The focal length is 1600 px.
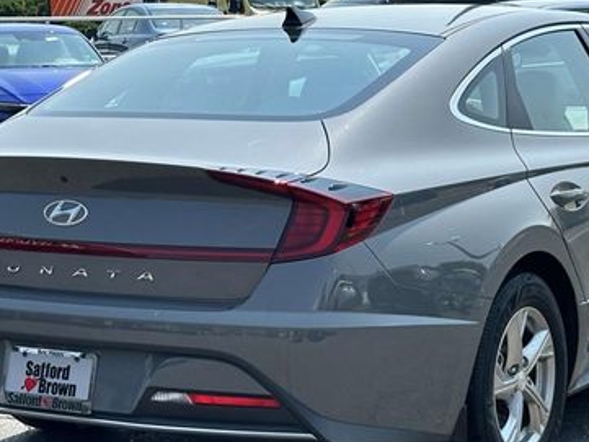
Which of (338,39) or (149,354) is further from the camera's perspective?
(338,39)

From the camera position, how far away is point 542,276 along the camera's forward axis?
5.56 meters

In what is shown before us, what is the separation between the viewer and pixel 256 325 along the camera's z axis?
179 inches

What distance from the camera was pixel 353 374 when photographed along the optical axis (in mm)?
4653

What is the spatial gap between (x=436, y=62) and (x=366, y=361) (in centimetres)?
125

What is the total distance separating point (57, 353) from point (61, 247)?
1.05ft

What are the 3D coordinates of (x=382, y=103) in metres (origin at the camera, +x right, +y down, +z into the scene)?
(0.28, -0.38, 5.16)

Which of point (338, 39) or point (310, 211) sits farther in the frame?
point (338, 39)

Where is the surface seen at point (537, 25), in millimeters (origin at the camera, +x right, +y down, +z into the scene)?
(923, -743, 6067)

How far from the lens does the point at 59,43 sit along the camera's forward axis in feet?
62.8

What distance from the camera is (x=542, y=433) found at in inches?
216

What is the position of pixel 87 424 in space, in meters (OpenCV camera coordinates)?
(-0.62, 0.61, 4.80)

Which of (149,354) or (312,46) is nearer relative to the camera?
(149,354)

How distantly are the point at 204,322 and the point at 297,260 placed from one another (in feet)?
1.05

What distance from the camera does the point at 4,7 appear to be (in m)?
60.0

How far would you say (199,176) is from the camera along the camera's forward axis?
470 cm

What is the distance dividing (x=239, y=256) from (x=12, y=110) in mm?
13317

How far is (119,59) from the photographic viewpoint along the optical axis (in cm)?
619

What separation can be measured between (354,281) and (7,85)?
13743 mm

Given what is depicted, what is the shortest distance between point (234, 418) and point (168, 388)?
0.21 m

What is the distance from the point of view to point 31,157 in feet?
16.3
